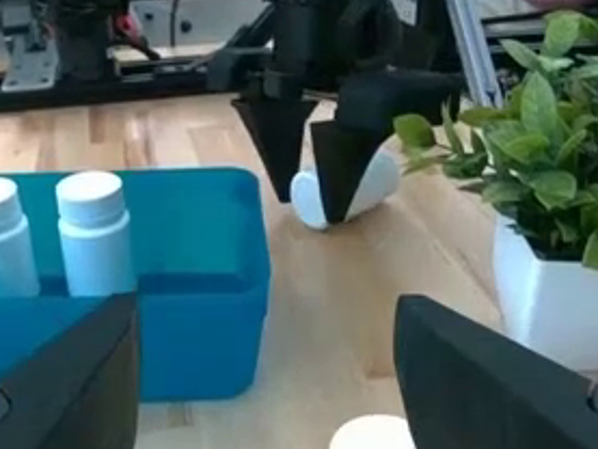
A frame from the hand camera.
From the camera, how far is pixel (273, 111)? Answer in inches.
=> 17.8
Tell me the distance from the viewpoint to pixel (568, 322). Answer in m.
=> 0.345
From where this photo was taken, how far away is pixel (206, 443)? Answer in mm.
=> 315
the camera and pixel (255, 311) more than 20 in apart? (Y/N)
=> N
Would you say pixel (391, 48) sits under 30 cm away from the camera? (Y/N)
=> N
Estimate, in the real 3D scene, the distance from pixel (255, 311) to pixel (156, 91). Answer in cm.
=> 43.8
